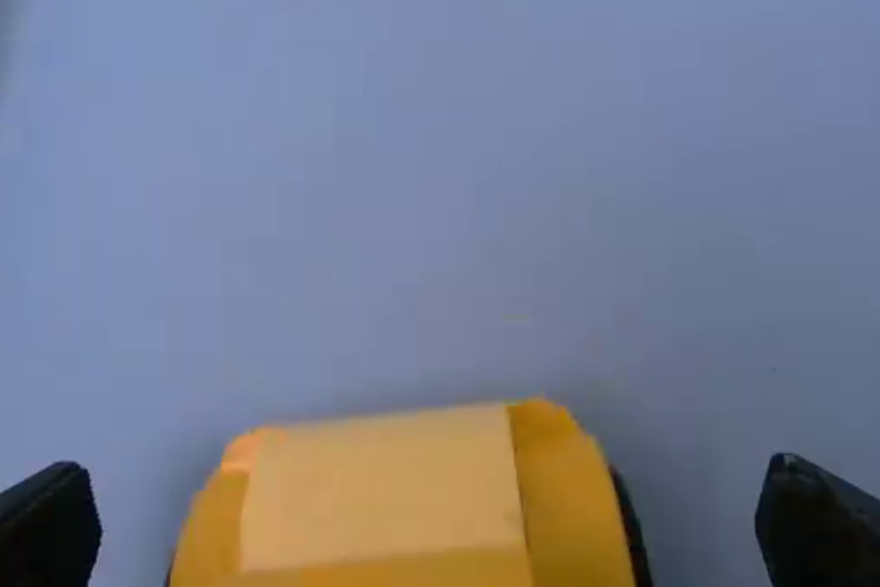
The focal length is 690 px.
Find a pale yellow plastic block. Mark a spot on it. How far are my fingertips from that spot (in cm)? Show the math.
Where the fingertips would meet: at (425, 498), depth ≈ 9.5 cm
Pale yellow plastic block: at (376, 487), depth ≈ 8.4 cm
Ahead = object depth − fingertip depth = 8.4 − 9.5 = -1.1 cm
Right of the fingertips ≈ -0.6 cm
Down from the fingertips ≈ -0.5 cm
Distance = √(ahead² + right² + down²) = √((-1.1)² + (-0.6)² + (-0.5)²) = 1.3 cm
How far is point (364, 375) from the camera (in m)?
0.120
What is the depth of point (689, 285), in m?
0.117
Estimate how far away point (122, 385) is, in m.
0.126
